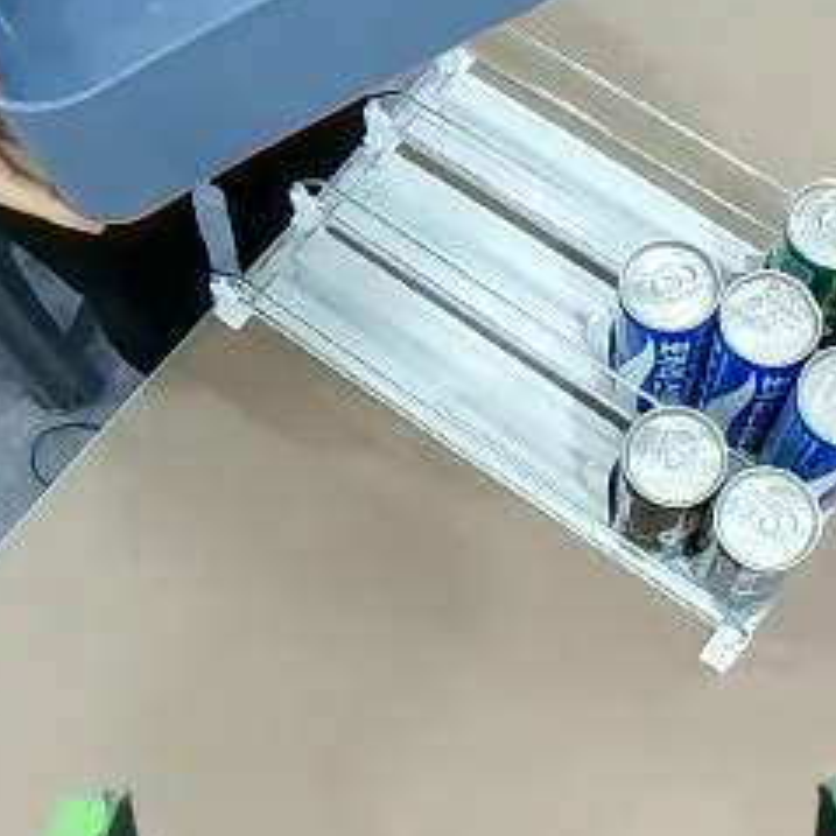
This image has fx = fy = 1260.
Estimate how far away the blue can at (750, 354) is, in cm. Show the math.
Physical size ≈ 4.8 cm
Opposite edges: (714, 335), (797, 380)
Size in pixels = √((797 − 714)² + (380 − 335)²) = 94 px
Depth = focal length × physical size / size in pixels = 1260 × 4.8 / 94 = 64.3 cm
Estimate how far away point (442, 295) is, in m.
0.768
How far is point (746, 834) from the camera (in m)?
0.658
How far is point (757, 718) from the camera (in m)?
0.679
